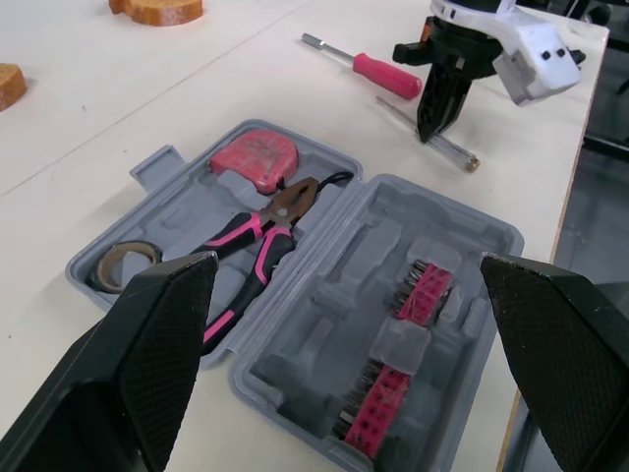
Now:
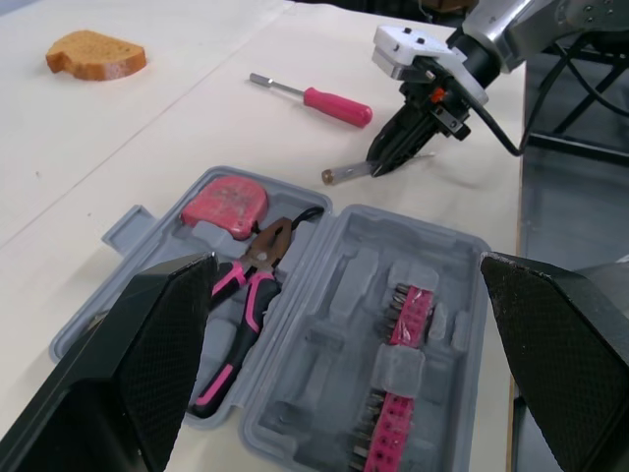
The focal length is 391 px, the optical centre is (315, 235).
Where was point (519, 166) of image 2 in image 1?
[573, 161]
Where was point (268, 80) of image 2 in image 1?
[320, 41]
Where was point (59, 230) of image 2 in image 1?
[94, 162]
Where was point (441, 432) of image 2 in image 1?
[434, 414]
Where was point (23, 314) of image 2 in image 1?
[49, 233]
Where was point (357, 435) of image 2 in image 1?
[346, 400]
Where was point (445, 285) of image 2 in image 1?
[467, 269]
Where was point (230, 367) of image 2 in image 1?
[232, 313]
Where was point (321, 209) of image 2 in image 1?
[351, 175]
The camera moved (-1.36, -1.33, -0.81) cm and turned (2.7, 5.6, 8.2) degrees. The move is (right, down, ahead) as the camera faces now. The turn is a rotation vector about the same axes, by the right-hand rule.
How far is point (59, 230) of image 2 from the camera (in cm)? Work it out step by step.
In image 1: (94, 162)
Lens distortion: small
Corrected for the turn = (94, 162) rotated by (-2.7, -5.6, -8.2) degrees = (35, 214)
Parallax in x = 35 - 59 = -24 px
Pixels from centre = 35 - 315 = -280 px
Depth = (focal length · move right - pixels from centre · move ahead) / parallax = (391 · (-1.36) - (-280) · (-0.81)) / (-24) = (-531.76 - 226.8) / (-24) = -758.56 / (-24) = 31.6 cm
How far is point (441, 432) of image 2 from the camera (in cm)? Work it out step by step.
In image 1: (434, 414)
Lens distortion: small
Corrected for the turn = (434, 414) rotated by (-2.7, -5.6, -8.2) degrees = (421, 415)
Parallax in x = 421 - 441 = -20 px
Pixels from centre = 421 - 315 = 106 px
Depth = (focal length · move right - pixels from centre · move ahead) / parallax = (391 · (-1.36) - 106 · (-0.81)) / (-20) = (-531.76 - (-85.86)) / (-20) = -445.9 / (-20) = 22.3 cm
